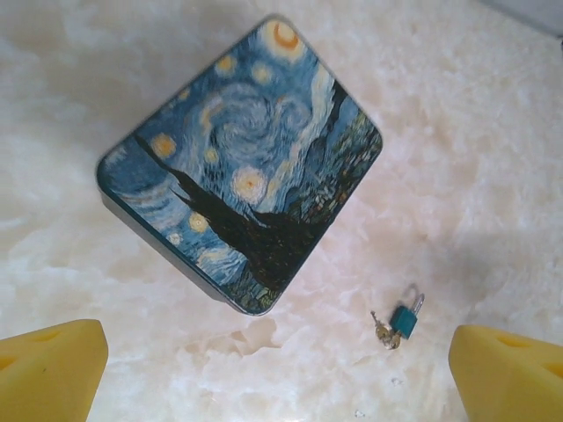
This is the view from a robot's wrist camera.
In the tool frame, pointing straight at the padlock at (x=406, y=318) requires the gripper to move down.
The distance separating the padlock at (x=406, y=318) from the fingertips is 290 millimeters.
